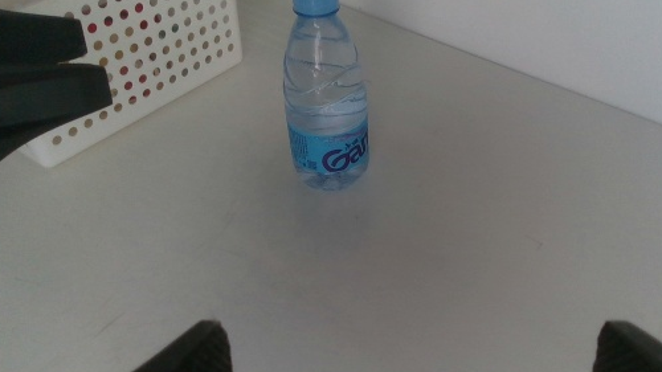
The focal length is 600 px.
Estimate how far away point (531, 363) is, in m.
0.387
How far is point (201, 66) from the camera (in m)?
0.626
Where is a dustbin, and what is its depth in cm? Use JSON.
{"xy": [158, 43], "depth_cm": 56.4}
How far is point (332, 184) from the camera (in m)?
0.498
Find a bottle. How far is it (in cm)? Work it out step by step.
Position in the image: (326, 89)
Opposite edges: (283, 89), (365, 79)
Size in pixels = √((365 - 283)² + (89 - 79)²) = 83 px
Actual size ≈ 6.3 cm
Depth = focal length × actual size / size in pixels = 600 × 6.3 / 83 = 45.5 cm
